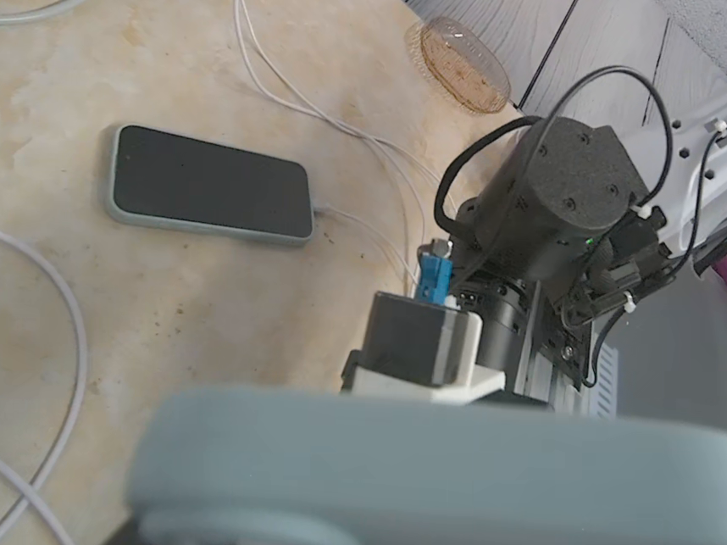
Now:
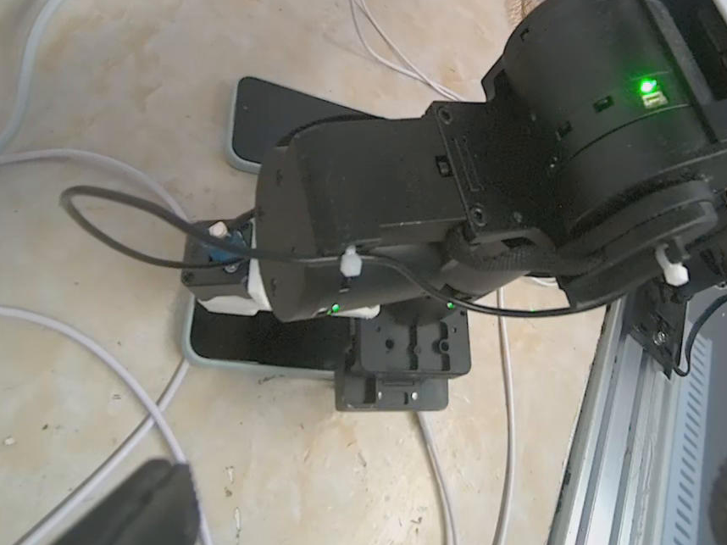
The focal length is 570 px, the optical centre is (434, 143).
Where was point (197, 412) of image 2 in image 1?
[79, 485]
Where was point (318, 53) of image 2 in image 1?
[209, 96]
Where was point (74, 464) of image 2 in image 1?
out of view
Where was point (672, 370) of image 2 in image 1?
[581, 383]
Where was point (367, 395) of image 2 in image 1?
moved
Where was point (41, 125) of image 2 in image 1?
out of view
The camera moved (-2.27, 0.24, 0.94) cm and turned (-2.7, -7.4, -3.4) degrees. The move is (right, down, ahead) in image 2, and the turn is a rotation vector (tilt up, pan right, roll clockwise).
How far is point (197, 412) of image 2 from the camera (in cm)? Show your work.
Same point in image 1: (79, 485)
Lens distortion: small, but non-square pixels can throw off triangulation
Estimated depth ≈ 30.7 cm
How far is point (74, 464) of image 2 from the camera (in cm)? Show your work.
Same point in image 1: out of view, so can't triangulate
Estimated depth ≈ 26.9 cm
